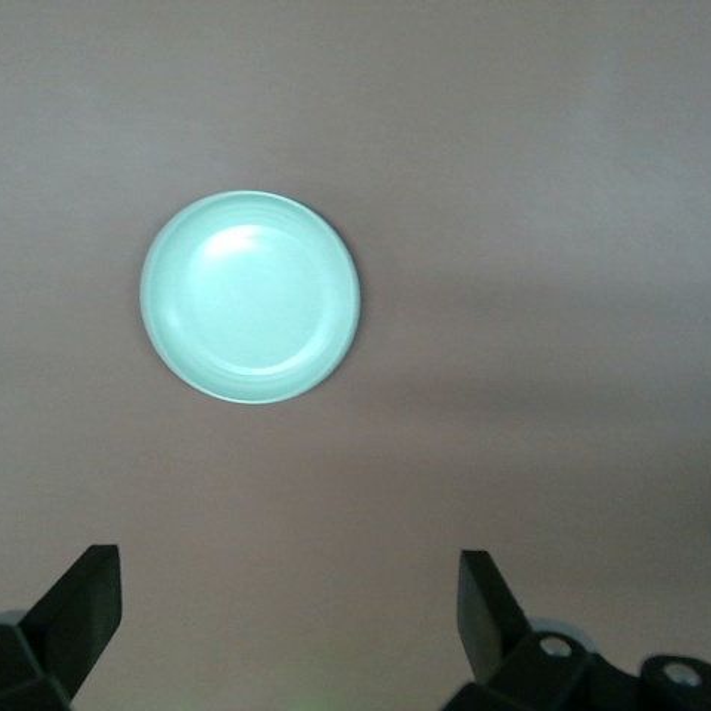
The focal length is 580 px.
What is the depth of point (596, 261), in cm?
56.1
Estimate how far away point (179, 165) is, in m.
0.53
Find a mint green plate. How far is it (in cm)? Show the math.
Location: (252, 296)
Edges: (139, 297), (360, 297)
Size in the image = 360 - 139 = 221 px
Actual size: about 20.5 cm
Depth = focal length * actual size / size in the image = 580 * 20.5 / 221 = 53.8 cm
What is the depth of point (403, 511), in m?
0.62
